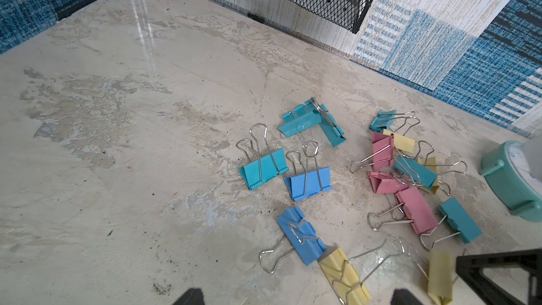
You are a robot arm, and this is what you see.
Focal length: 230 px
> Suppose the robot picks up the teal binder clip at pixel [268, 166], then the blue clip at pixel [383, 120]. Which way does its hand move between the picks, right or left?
right
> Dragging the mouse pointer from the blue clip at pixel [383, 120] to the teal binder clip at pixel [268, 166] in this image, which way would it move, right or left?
left
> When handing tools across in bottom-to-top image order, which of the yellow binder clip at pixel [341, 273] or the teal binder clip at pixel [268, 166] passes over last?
the teal binder clip
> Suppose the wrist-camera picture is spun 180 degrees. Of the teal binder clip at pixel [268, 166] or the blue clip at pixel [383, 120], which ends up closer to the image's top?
the teal binder clip
